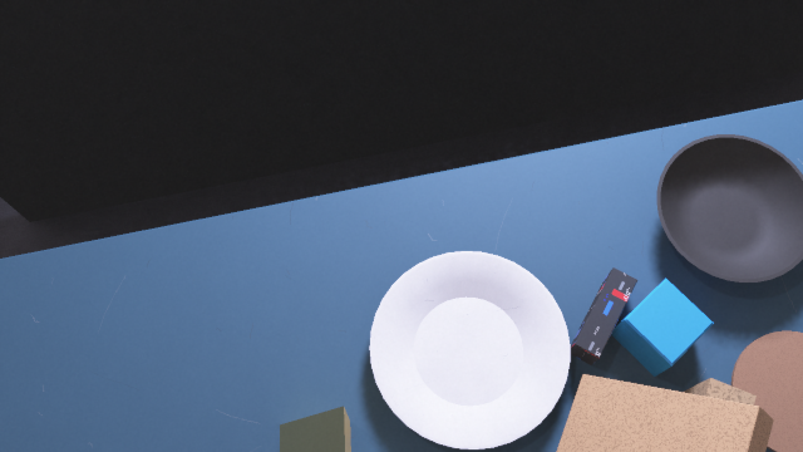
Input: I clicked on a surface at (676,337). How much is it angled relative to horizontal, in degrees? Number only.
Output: 0
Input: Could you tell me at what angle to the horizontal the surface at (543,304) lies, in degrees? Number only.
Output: 26
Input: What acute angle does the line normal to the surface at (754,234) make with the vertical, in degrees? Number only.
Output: 0
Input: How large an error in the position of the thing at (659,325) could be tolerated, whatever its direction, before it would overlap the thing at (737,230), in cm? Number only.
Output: 3
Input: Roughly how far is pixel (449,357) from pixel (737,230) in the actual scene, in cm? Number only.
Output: 26
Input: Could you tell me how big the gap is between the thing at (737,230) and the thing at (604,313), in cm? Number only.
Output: 4
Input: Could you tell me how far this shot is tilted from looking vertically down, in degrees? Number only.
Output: 20
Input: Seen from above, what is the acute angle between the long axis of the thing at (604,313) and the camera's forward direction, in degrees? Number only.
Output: 29
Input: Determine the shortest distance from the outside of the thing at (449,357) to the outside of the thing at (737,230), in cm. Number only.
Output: 10
